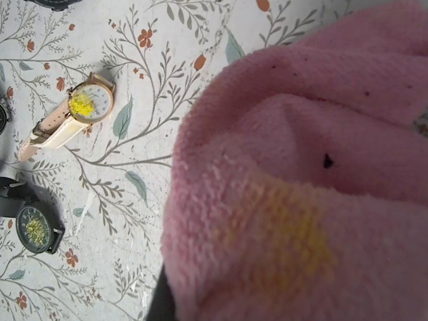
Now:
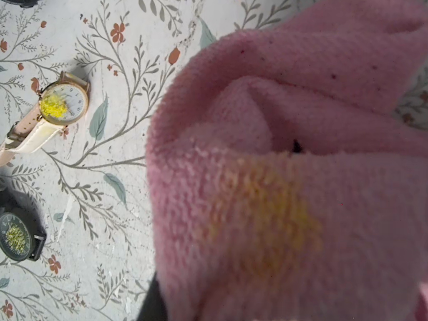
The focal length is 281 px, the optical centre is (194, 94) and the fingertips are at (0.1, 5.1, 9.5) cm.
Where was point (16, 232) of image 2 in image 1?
[35, 225]
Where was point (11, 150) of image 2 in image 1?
[35, 145]
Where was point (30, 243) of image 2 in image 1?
[49, 236]
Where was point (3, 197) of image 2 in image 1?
[24, 191]
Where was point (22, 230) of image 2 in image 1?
[42, 223]
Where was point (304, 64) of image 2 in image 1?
[339, 81]
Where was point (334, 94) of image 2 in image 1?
[362, 108]
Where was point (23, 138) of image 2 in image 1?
[48, 134]
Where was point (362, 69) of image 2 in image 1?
[396, 88]
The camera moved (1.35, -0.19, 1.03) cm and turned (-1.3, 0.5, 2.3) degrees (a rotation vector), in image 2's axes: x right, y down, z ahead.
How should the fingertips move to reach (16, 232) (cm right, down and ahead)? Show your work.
In image 1: (35, 225)
Lens distortion: small
Corrected for the turn = (35, 225) rotated by (1.3, -0.5, -2.3) degrees = (39, 224)
Disparity in x = 39 - 16 = 23 px
Pixels from centre = 39 - 194 = -155 px
Depth = (focal length · move right - pixels from centre · move ahead) / disparity = (281 · 1.35 - (-155) · 1.03) / 23 = (379.35 - (-159.65)) / 23 = 539 / 23 = 23.4 cm
Right of the camera ≈ -14.8 cm
Down from the camera ≈ 10.8 cm
From the fingertips = (right, down, depth) - fingertips = (-14.8, 10.8, 23.4) - (0.1, 5.1, 9.5) = (-14.9, 5.7, 13.9) cm
Is that point where the fingertips would close? no
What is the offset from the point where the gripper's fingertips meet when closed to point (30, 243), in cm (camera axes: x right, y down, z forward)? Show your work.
In image 1: (49, 236)
Lens distortion: small
Corrected for the turn = (49, 236) rotated by (1.3, -0.5, -2.3) degrees = (53, 234)
Disparity in x = 53 - 30 = 23 px
Pixels from centre = 53 - 194 = -141 px
Depth = (focal length · move right - pixels from centre · move ahead) / disparity = (281 · 1.35 - (-141) · 1.03) / 23 = (379.35 - (-145.23)) / 23 = 524.58 / 23 = 22.8 cm
Right of the camera ≈ -13.3 cm
Down from the camera ≈ 11.3 cm
From the fingertips = (right, down, depth) - fingertips = (-13.3, 11.3, 22.8) - (0.1, 5.1, 9.5) = (-13.4, 6.2, 13.3) cm
Is that point where the fingertips would close? no
